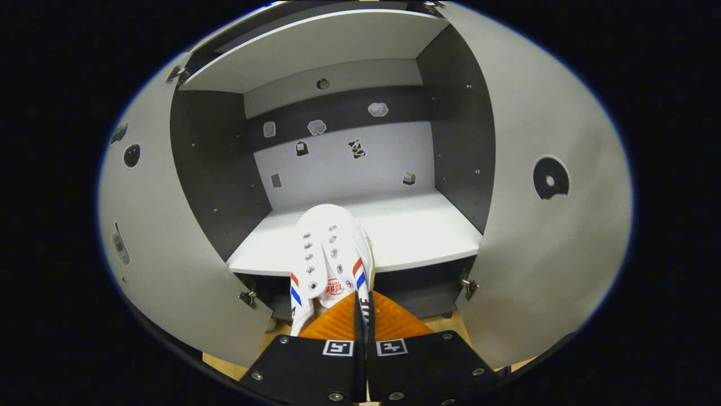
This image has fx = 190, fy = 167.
Q1. Along the viewing direction, how far away is the spot at [271, 119]?
Options: 1.32 m | 0.39 m | 0.71 m
A1. 0.39 m

Q2. Is the spot at [411, 104] nearer to the camera than the spot at [465, 149], or the other way round?
Options: the spot at [411, 104] | the spot at [465, 149]
A2. the spot at [465, 149]

Q3. Find the distance between the spot at [271, 119] and the spot at [411, 104].
Options: 0.37 m | 0.52 m | 1.03 m | 0.73 m
A3. 0.37 m

